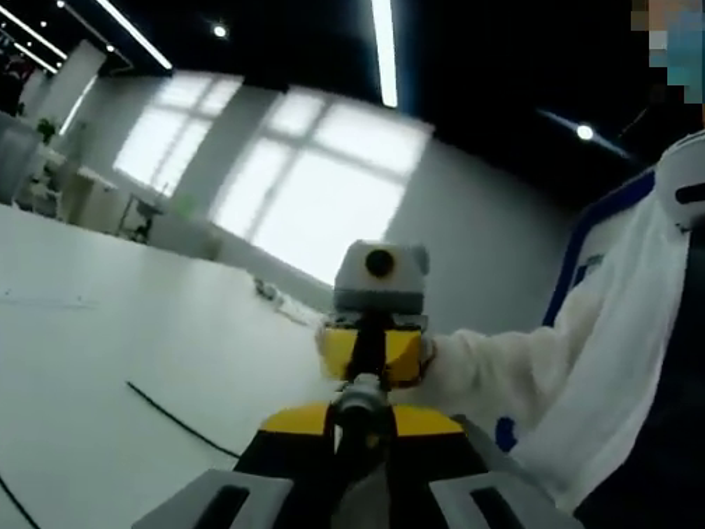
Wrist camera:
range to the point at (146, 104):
2.98 metres
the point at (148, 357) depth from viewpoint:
0.44 metres
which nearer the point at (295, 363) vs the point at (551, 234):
the point at (295, 363)
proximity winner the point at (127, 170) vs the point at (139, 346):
the point at (139, 346)
